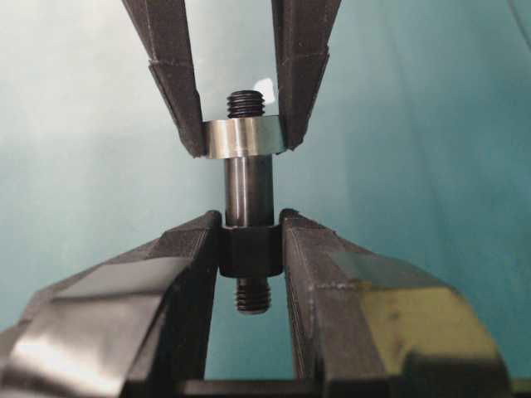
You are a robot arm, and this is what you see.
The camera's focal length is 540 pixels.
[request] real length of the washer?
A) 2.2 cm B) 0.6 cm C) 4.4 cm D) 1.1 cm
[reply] A
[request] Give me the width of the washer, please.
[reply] 1.1 cm
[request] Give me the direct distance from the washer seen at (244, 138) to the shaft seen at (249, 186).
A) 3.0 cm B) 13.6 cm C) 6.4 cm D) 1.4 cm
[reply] D
